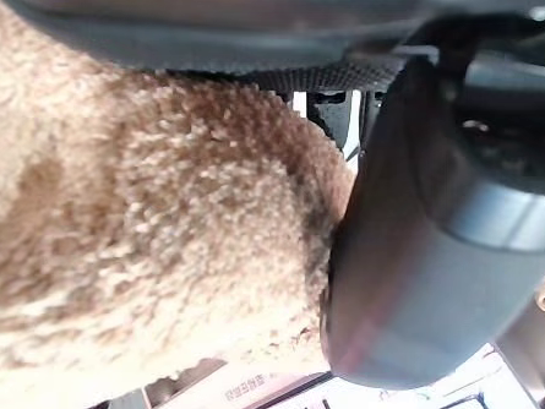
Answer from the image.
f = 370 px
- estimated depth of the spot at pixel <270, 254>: 7.7 cm
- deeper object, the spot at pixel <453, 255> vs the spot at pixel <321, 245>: the spot at pixel <321, 245>
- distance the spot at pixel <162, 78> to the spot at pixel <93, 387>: 5.8 cm
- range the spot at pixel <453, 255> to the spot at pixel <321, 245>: 2.9 cm
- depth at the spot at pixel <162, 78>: 6.9 cm
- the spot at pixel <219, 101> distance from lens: 7.3 cm
